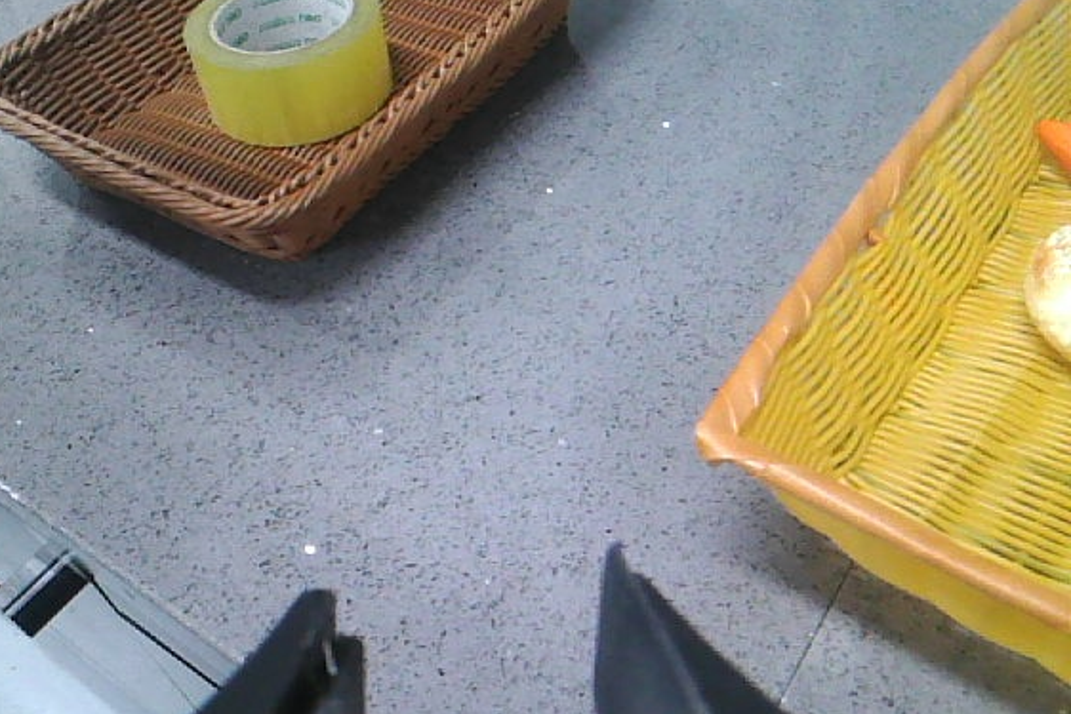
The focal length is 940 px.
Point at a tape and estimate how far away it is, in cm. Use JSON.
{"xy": [290, 54], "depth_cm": 49.9}
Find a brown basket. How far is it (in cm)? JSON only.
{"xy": [100, 88], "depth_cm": 56.8}
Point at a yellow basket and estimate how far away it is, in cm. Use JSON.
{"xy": [900, 396], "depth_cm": 37.6}
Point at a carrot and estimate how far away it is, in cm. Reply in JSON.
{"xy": [1056, 132], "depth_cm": 44.6}
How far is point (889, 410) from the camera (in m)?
0.37
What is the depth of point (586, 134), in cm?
53.6
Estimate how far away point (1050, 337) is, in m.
0.37
